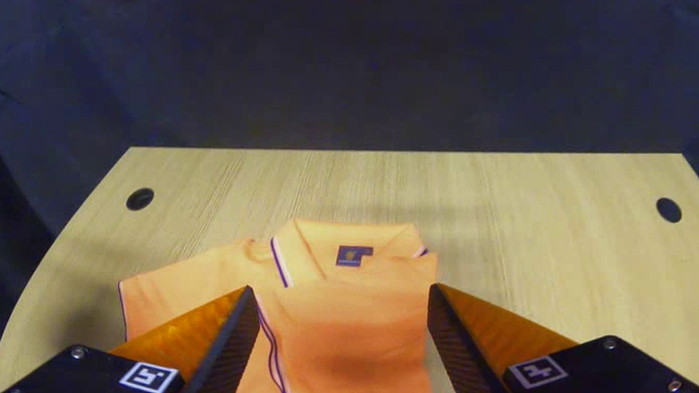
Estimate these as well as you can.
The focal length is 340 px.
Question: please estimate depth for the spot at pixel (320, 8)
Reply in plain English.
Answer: I'd estimate 301 millimeters.

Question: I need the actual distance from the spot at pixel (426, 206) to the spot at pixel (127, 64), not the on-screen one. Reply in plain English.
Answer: ~488 millimeters

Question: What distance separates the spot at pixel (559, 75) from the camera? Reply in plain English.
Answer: The camera is 328 millimeters from the spot at pixel (559, 75).

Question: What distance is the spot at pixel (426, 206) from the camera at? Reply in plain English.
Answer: It's roughly 421 millimeters from the lens.

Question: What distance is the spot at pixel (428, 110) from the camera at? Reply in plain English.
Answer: The depth is 418 millimeters.

